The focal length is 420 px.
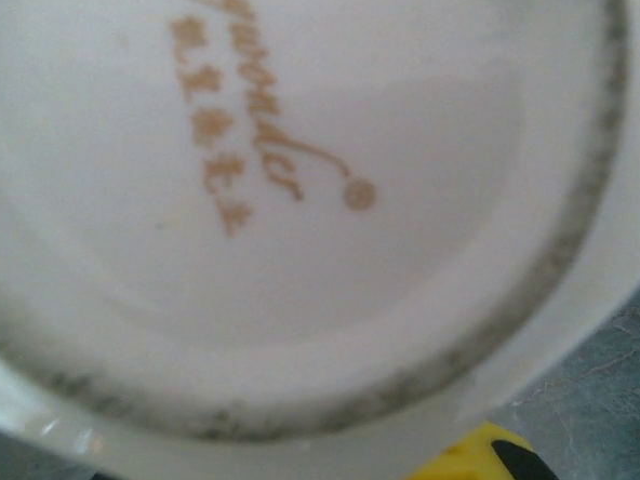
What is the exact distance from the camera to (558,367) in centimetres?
17.5

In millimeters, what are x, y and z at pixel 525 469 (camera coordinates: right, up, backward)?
(28, -31, -57)

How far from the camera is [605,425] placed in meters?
0.173

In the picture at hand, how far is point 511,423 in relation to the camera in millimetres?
175

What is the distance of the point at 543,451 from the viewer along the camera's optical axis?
0.175m

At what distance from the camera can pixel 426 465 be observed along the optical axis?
0.059m

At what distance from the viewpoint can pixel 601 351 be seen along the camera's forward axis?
0.174 meters

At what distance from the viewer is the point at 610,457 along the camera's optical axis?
0.569 feet

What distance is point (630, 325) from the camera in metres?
0.173

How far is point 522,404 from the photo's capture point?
175mm
